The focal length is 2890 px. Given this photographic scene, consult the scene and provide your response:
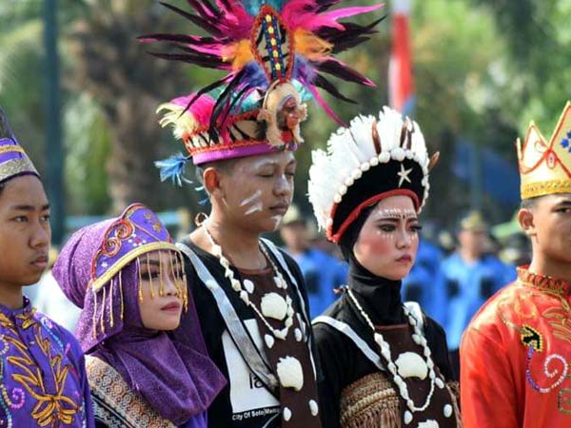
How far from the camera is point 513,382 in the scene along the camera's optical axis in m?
12.2

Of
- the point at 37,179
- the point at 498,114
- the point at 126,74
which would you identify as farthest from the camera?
the point at 498,114

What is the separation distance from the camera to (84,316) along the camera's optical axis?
10591 millimetres

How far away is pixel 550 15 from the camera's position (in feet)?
172

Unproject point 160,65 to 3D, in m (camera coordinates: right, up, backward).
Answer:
(-1.86, 2.21, -43.01)

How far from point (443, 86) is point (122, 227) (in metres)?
54.0

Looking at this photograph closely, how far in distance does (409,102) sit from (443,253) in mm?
3397

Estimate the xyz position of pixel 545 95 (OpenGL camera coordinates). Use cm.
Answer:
(443, 202, -4925)

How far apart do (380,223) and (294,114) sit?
2.82ft

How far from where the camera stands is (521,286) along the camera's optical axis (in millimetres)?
12861

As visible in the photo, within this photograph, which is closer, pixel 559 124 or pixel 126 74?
pixel 559 124

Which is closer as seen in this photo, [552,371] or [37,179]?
[37,179]

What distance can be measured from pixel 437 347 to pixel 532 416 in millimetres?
580

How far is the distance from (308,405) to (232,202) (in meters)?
0.87

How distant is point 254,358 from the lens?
11017 mm

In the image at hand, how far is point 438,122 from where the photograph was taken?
6142 cm

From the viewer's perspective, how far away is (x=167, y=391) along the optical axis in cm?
1035

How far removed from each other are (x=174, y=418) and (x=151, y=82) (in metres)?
32.7

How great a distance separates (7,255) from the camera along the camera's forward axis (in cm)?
977

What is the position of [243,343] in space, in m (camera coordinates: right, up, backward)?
(-0.16, -0.49, -11.00)

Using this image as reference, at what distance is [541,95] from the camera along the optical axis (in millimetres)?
48754

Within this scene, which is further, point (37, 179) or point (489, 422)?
point (489, 422)

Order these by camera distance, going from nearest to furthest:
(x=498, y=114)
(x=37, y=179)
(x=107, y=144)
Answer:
(x=37, y=179) → (x=107, y=144) → (x=498, y=114)
